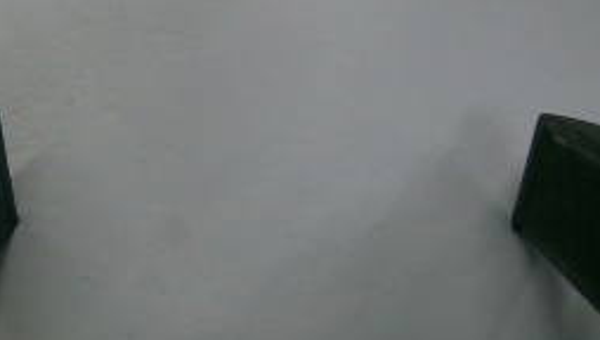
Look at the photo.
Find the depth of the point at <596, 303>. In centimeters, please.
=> It's 7.7 centimeters away.
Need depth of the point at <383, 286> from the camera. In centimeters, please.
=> Close to 9.5 centimeters.
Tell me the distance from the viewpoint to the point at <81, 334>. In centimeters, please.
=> The point at <81, 334> sits about 8.4 centimeters away.
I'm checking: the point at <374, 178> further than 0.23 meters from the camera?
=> no
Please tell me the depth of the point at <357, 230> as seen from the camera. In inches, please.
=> 3.9 inches or so.
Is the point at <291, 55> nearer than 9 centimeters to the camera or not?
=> no
